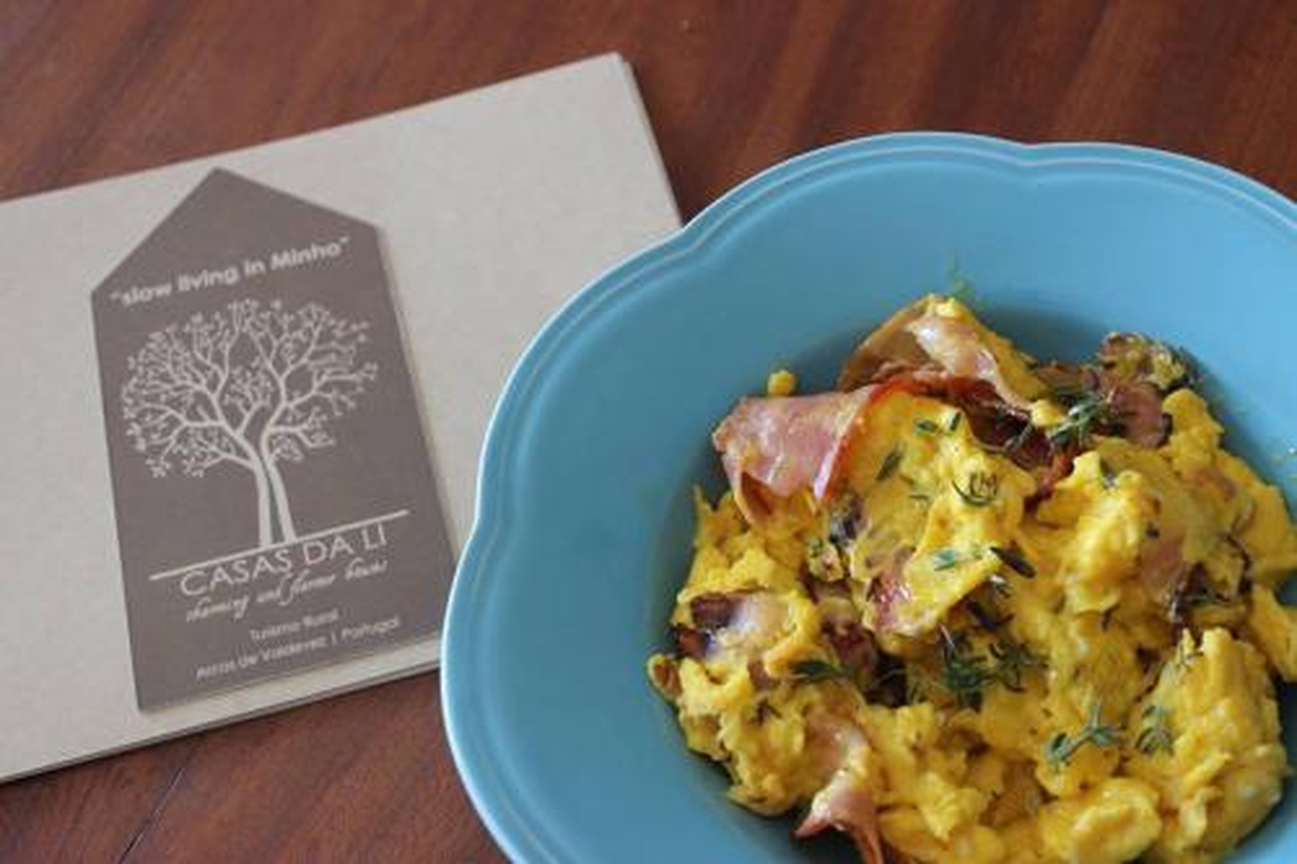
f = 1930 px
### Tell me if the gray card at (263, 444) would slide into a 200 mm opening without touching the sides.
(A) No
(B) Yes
(B) Yes

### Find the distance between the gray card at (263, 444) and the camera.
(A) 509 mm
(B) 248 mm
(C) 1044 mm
(A) 509 mm

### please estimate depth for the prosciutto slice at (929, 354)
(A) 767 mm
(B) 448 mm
(B) 448 mm

